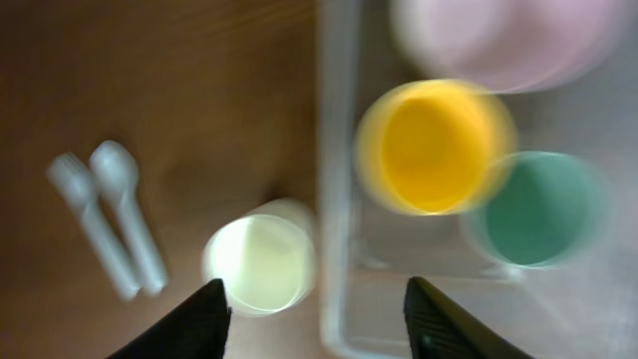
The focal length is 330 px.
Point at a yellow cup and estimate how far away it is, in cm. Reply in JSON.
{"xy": [435, 133], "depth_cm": 19.5}
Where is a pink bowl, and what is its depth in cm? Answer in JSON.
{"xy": [516, 45], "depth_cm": 22.4}
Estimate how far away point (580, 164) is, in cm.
27.0
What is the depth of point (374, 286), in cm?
31.9
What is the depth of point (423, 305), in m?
0.081
